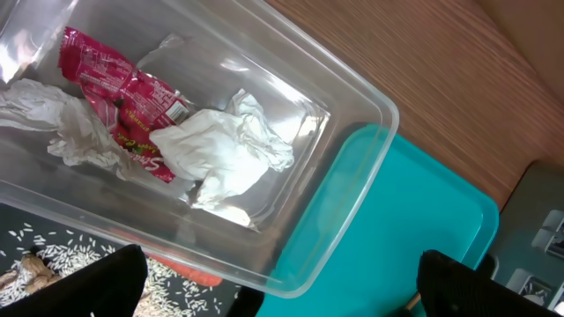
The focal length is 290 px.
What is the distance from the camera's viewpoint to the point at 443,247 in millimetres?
423

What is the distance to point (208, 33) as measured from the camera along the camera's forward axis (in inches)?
10.85

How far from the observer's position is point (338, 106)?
0.331m

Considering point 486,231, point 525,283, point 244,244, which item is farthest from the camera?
point 486,231

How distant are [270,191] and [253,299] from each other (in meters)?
0.131

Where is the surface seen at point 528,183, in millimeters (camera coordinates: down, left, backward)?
(38, -378, -437)

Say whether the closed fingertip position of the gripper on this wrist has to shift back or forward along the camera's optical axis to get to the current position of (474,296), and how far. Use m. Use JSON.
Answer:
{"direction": "back", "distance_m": 0.027}

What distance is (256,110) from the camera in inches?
11.21

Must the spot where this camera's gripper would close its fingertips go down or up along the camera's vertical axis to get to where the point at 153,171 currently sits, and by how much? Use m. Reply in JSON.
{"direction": "up", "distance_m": 0.023}

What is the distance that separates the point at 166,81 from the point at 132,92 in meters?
0.034

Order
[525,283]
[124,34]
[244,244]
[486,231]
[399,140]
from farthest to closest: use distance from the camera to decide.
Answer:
[486,231] → [525,283] → [399,140] → [244,244] → [124,34]

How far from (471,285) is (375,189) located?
0.307 metres

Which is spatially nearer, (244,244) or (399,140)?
(244,244)

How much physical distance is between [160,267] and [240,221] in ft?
0.312

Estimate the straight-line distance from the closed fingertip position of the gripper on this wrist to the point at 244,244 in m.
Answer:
0.245

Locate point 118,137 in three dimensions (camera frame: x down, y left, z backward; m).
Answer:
(-0.018, 0.141, -0.244)

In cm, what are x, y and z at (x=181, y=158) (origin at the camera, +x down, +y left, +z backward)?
(0.0, 8.9, -25.0)

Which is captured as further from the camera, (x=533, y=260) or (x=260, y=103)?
(x=533, y=260)

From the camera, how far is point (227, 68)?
0.287 meters

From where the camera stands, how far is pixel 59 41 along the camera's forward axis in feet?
0.804

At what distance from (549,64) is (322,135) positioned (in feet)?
1.146

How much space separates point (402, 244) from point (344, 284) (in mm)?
100

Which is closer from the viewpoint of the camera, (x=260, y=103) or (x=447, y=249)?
(x=260, y=103)

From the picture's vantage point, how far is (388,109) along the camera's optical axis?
23.2 cm

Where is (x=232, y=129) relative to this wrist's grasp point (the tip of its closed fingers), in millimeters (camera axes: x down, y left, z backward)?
(-62, 47, -172)

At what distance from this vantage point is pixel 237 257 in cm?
32.8

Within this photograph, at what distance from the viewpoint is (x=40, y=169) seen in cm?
25.2
